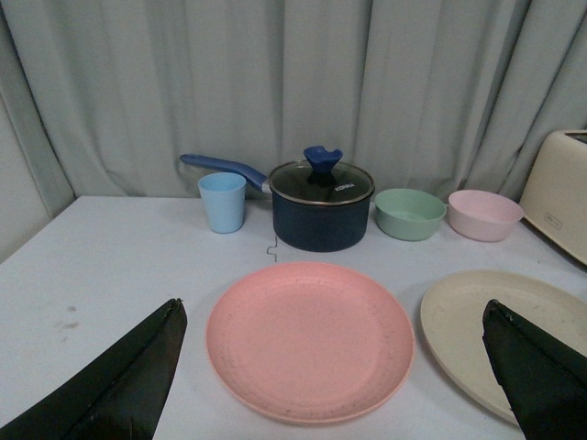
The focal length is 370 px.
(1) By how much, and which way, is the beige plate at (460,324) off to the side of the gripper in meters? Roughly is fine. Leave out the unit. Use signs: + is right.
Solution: +0.19
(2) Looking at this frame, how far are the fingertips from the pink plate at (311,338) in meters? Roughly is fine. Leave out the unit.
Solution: 0.35
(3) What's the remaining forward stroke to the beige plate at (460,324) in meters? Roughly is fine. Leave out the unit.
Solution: 0.24
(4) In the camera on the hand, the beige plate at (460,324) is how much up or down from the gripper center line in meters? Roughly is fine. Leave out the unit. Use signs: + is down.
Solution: +0.25
